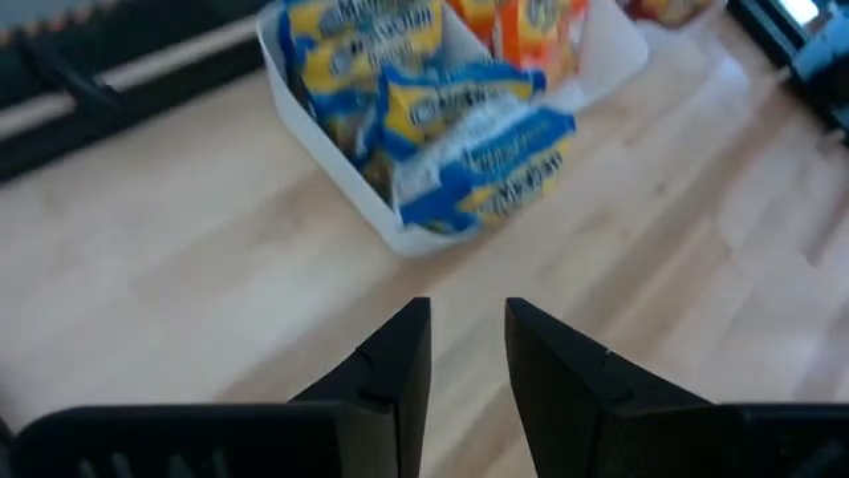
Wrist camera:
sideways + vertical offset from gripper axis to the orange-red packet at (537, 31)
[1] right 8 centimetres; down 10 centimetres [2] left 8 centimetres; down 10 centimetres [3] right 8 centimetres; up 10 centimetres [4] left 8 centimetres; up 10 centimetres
[3] right 8 centimetres; up 10 centimetres
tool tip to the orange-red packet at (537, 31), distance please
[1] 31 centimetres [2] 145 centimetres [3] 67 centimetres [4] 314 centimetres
[1] 31 centimetres
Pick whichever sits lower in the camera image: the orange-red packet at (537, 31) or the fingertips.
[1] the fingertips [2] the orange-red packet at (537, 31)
[1] the fingertips
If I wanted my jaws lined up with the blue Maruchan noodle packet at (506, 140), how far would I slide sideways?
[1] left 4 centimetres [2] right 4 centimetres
[2] right 4 centimetres
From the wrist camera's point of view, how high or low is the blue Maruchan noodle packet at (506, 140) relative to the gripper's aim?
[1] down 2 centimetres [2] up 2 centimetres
[2] up 2 centimetres
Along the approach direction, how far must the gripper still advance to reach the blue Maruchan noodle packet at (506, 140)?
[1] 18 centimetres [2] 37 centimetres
[1] 18 centimetres
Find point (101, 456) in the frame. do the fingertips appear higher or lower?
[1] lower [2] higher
[2] higher
